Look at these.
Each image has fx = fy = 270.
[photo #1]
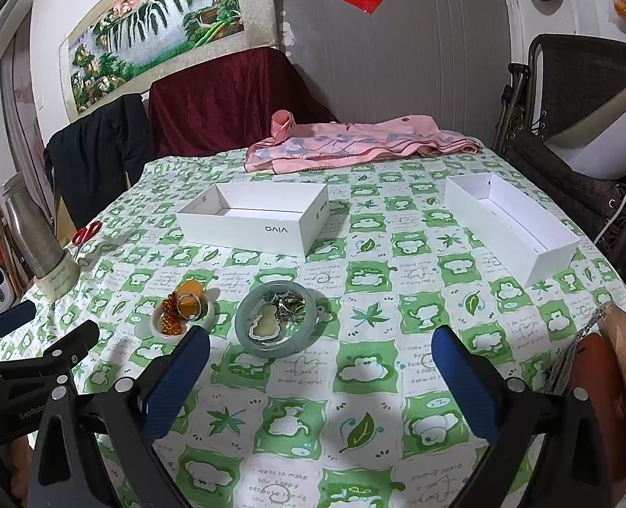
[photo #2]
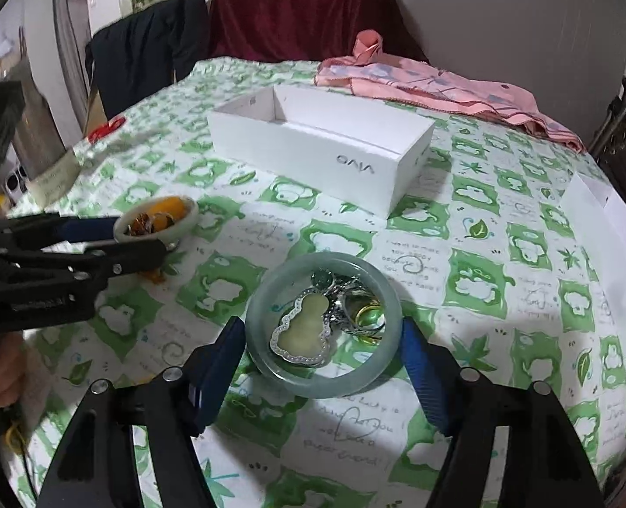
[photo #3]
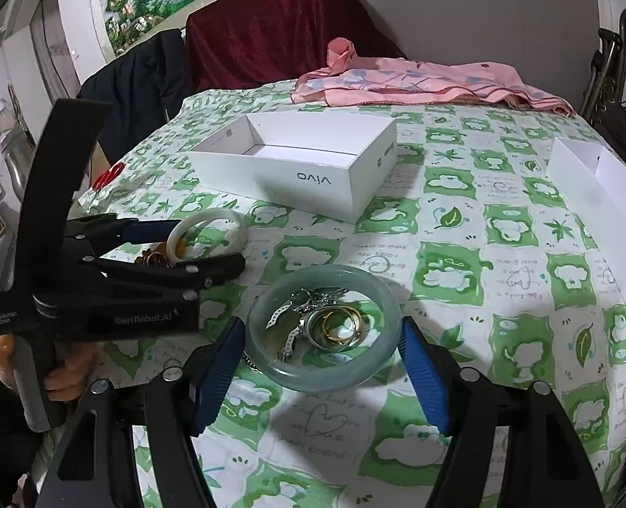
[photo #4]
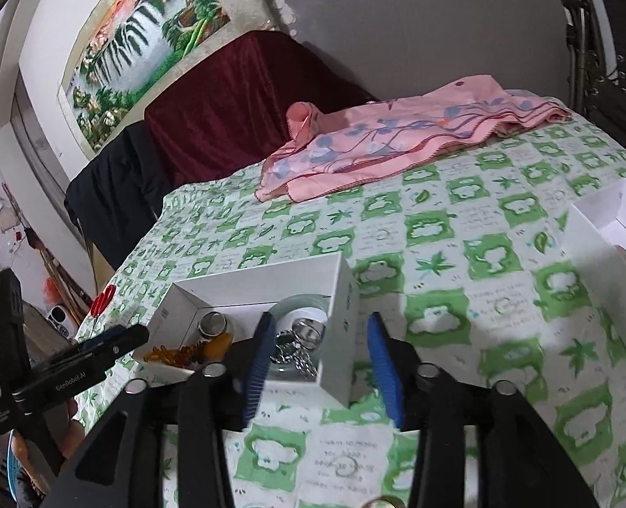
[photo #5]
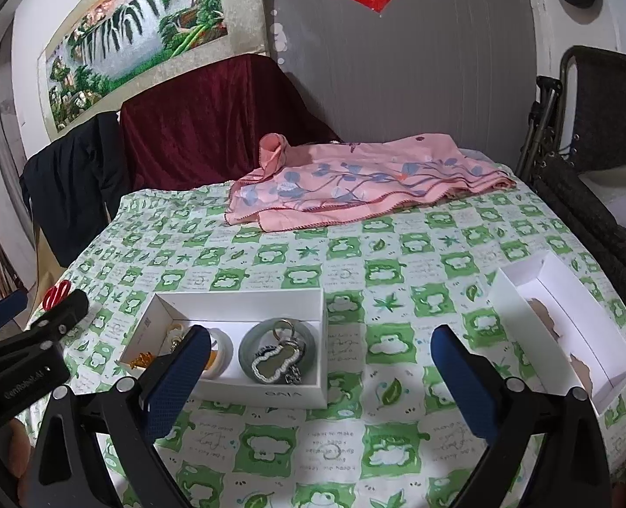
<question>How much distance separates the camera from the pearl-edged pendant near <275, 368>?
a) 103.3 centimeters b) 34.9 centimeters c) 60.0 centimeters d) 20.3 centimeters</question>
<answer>d</answer>
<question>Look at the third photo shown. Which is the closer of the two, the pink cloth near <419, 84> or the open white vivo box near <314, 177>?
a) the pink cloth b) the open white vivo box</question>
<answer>b</answer>
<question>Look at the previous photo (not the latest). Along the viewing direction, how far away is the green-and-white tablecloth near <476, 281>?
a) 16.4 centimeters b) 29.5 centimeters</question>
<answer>a</answer>
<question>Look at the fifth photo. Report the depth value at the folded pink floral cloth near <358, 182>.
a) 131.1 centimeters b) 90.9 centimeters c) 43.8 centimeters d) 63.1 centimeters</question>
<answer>c</answer>
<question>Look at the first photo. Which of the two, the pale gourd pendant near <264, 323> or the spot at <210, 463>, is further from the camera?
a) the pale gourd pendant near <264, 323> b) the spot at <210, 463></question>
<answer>a</answer>
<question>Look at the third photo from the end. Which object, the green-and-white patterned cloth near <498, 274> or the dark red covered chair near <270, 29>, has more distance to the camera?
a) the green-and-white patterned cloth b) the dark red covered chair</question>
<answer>b</answer>
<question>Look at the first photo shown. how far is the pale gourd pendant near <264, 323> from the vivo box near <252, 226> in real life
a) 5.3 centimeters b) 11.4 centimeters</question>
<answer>b</answer>
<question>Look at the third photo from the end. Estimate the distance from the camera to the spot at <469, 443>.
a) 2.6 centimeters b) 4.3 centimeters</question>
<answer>b</answer>
